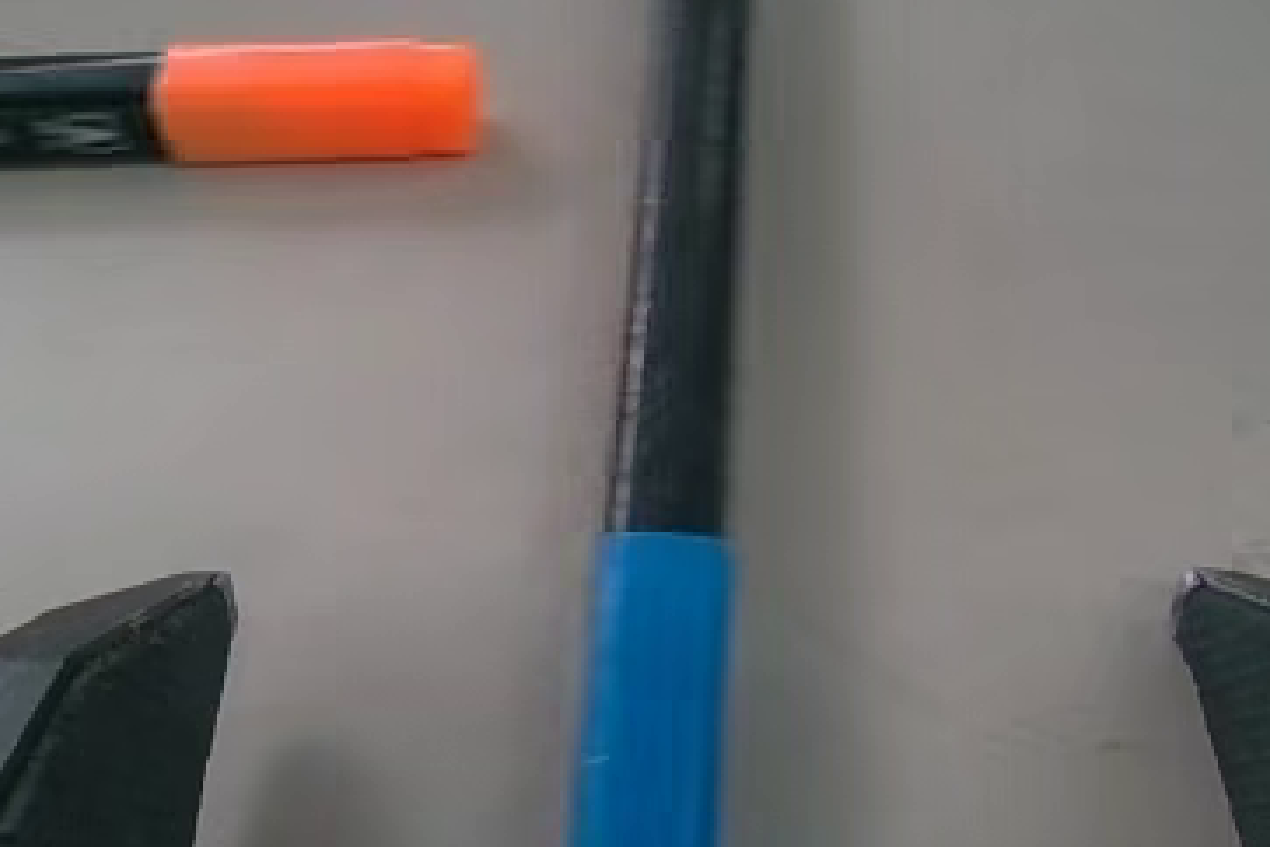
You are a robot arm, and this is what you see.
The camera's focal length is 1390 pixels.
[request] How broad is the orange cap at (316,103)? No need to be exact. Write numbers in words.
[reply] Twelve millimetres.
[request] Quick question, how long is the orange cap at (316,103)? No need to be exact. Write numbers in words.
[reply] Thirty-six millimetres.
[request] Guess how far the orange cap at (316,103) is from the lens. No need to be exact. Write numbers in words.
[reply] One hundred forty-eight millimetres.
